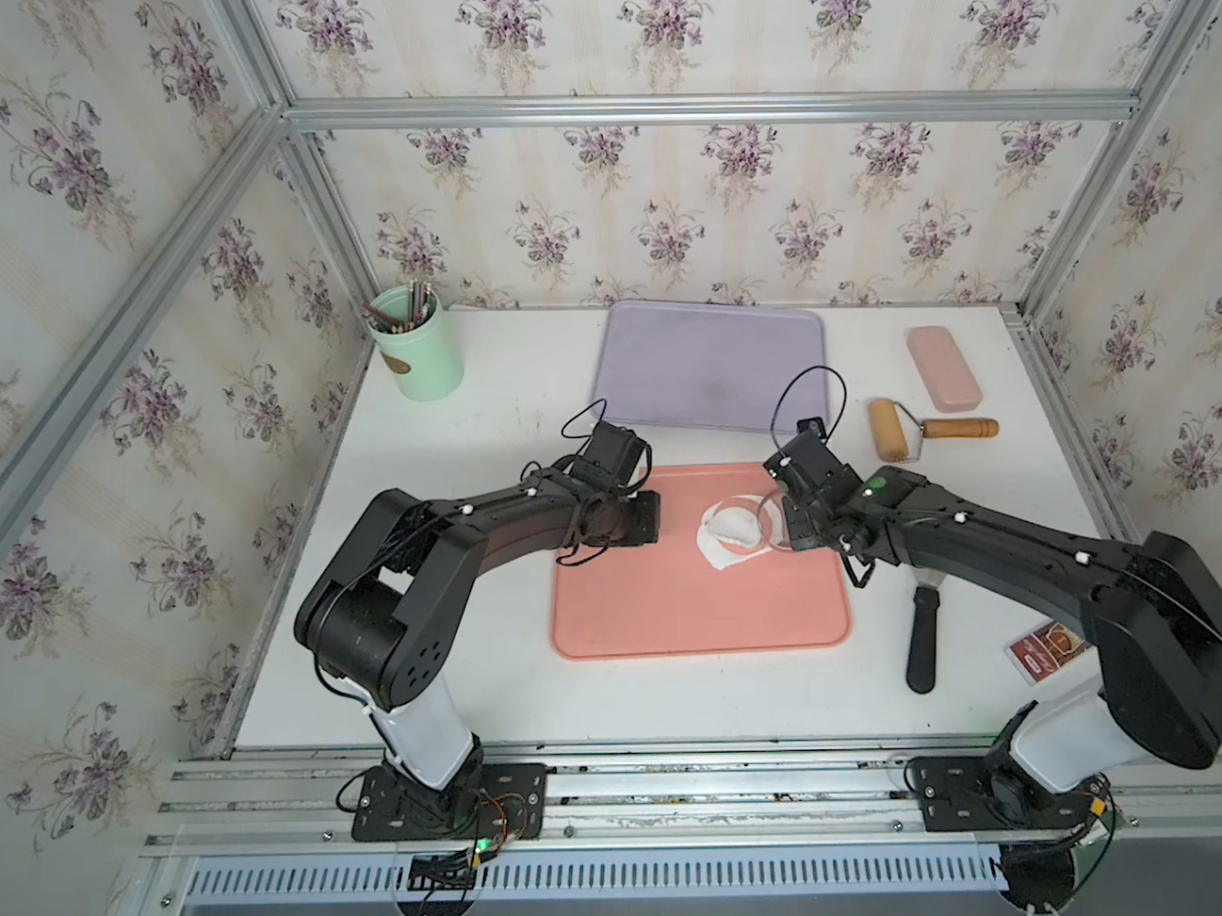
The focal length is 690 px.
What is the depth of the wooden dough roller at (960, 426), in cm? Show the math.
Real size ≈ 11.3 cm
Edges: (922, 426), (999, 426)
Size in the image = 999 - 922 = 77 px
Depth = focal length * real size / size in the image = 690 * 11.3 / 77 = 101.3 cm
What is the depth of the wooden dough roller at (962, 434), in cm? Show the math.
Real size ≈ 11.3 cm
Edges: (924, 435), (999, 434)
Size in the image = sqrt((999 - 924)^2 + (435 - 434)^2) = 75 px
Depth = focal length * real size / size in the image = 690 * 11.3 / 75 = 104.0 cm
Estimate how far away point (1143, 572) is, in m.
0.481
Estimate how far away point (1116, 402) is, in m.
1.067
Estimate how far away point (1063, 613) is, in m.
0.491
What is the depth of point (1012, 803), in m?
0.660
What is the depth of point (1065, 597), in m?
0.481
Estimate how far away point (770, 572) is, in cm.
92.3
